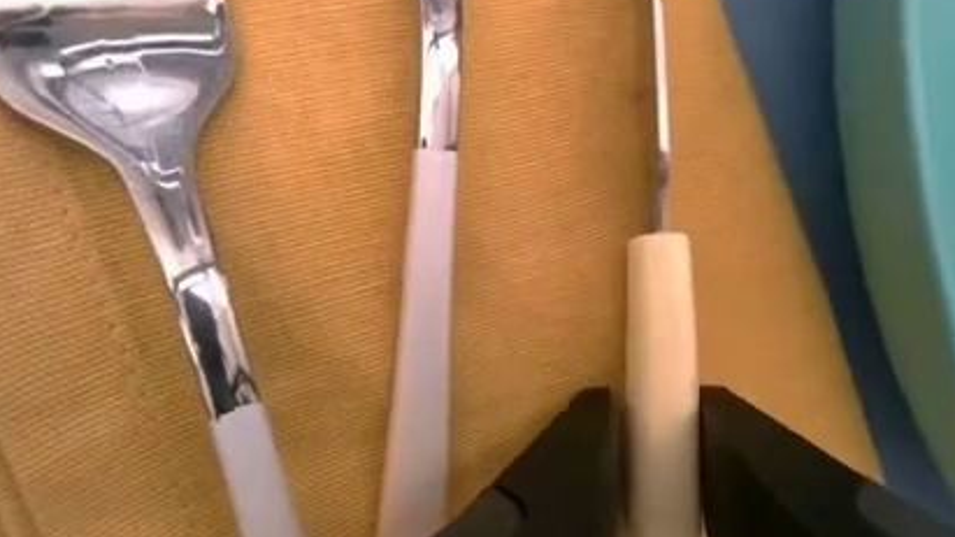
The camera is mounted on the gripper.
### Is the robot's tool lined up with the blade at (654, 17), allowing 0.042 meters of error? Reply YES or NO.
NO.

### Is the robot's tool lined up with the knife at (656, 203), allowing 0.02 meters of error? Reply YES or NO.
NO.

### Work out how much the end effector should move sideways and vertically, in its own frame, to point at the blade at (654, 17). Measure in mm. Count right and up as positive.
[1, 54]

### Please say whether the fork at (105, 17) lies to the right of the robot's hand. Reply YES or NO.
NO.

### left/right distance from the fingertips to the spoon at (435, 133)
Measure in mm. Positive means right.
-27

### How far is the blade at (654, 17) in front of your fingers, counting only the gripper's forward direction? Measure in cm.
1.7

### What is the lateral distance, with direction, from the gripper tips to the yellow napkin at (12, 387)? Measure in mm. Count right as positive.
-68

